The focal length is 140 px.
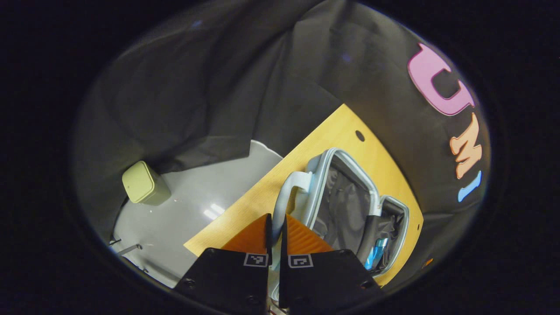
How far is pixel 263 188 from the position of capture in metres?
0.25

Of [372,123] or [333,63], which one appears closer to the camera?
[333,63]

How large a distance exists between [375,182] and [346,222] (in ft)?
0.77

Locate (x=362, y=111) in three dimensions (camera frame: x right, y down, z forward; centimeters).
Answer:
(36.8, -25.0, 50.7)

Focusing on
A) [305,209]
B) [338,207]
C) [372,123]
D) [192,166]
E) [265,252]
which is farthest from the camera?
[192,166]

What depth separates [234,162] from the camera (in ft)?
3.29

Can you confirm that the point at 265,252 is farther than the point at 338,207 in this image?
No

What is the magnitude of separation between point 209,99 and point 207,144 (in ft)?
1.08

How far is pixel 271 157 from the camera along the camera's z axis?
1.11 metres

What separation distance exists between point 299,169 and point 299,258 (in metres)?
0.24

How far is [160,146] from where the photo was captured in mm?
504

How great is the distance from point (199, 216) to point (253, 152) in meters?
0.68

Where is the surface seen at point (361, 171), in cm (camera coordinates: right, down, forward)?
(17.5, 2.6, 26.5)

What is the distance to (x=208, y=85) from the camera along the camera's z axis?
17.42 inches

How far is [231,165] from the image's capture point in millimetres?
988

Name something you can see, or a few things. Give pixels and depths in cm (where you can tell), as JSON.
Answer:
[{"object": "pale handle", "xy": [286, 192], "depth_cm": 14.8}, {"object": "suitcase", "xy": [350, 205], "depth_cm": 27.5}, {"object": "blue skin care product", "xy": [377, 251]}]

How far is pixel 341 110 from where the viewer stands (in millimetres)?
510

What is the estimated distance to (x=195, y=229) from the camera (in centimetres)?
70.9
